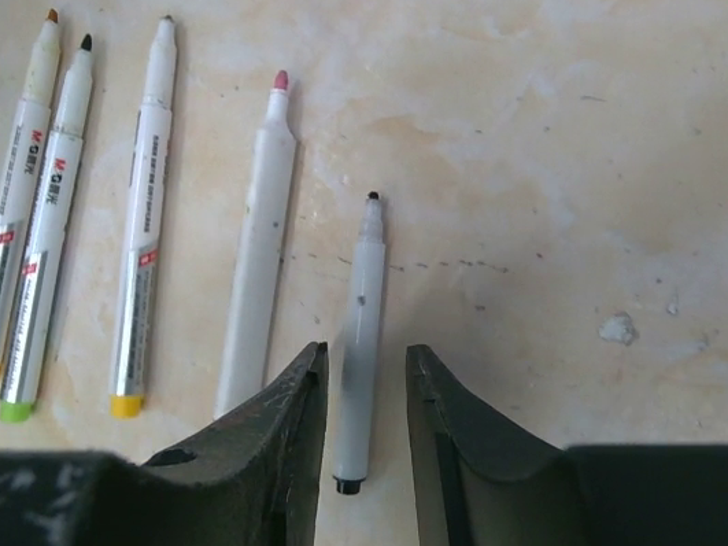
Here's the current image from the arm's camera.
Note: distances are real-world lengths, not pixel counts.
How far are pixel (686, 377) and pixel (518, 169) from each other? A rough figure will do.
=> 7 cm
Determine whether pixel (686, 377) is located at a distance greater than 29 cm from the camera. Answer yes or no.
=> no
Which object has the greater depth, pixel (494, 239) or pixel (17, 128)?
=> pixel (17, 128)
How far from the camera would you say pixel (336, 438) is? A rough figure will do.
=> 16 cm
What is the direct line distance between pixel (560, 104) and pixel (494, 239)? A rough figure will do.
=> 4 cm
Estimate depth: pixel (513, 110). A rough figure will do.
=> 15 cm
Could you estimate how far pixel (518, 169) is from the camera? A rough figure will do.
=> 15 cm
